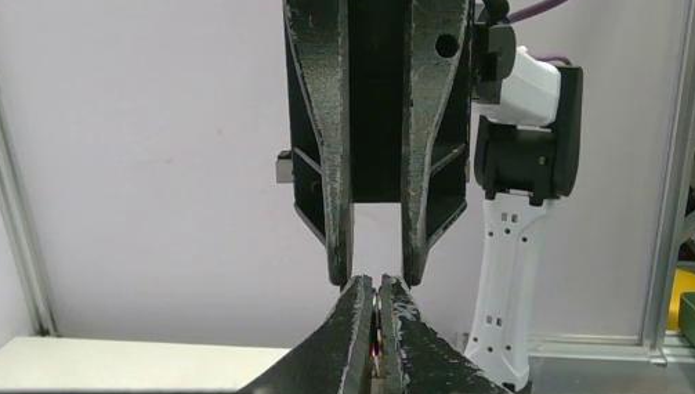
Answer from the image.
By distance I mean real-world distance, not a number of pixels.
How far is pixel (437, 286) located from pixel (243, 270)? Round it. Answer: 12 inches.
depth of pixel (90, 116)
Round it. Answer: 35 inches.
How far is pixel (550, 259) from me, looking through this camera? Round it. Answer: 34 inches.
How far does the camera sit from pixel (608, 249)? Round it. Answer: 33 inches.
